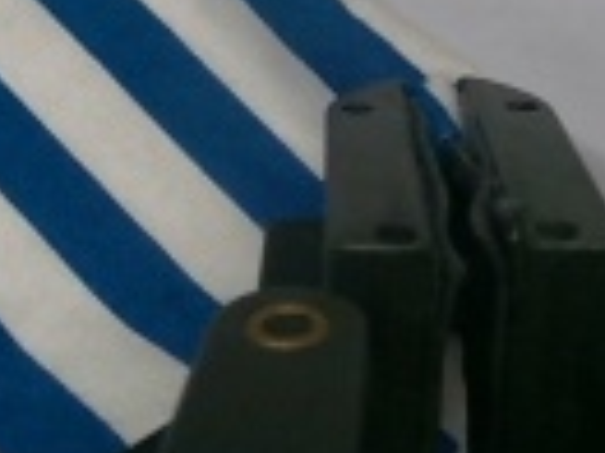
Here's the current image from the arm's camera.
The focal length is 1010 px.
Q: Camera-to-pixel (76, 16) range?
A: 0.104 m from the camera.
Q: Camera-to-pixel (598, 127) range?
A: 0.118 m from the camera.
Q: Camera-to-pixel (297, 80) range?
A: 0.100 m from the camera.
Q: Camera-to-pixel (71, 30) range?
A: 0.104 m from the camera.
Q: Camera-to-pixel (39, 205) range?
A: 0.099 m from the camera.
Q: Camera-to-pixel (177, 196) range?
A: 0.098 m from the camera.
